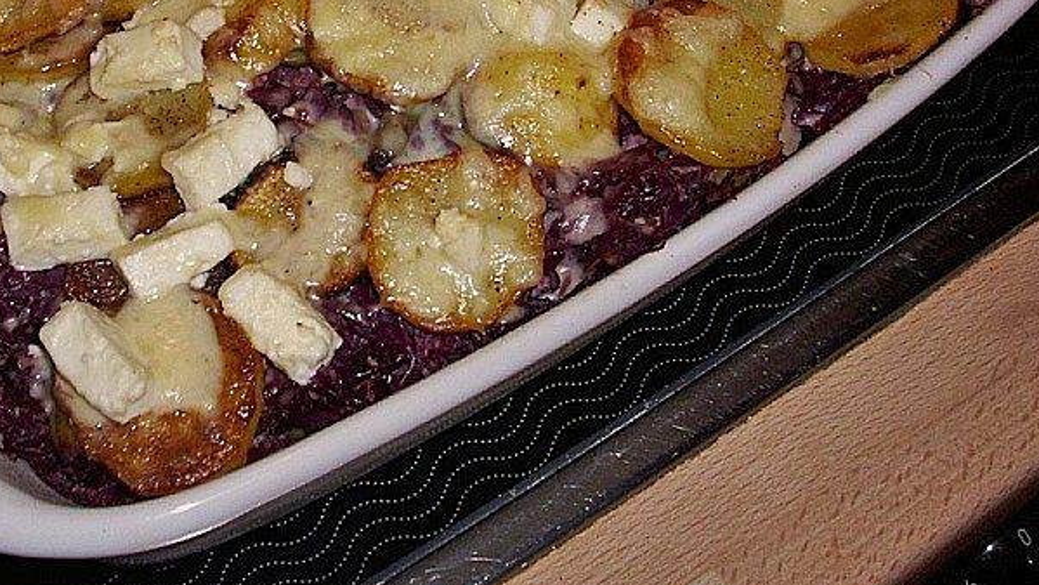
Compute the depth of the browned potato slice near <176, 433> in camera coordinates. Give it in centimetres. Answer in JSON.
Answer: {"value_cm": 38.2}
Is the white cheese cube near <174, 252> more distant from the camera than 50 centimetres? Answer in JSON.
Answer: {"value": false}
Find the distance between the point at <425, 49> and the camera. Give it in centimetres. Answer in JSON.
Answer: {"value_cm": 42.6}
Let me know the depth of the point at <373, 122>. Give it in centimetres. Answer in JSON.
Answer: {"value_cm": 42.9}
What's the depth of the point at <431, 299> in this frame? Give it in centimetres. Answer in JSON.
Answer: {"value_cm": 40.4}
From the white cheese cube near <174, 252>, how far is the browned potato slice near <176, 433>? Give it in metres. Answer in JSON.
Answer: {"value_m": 0.041}
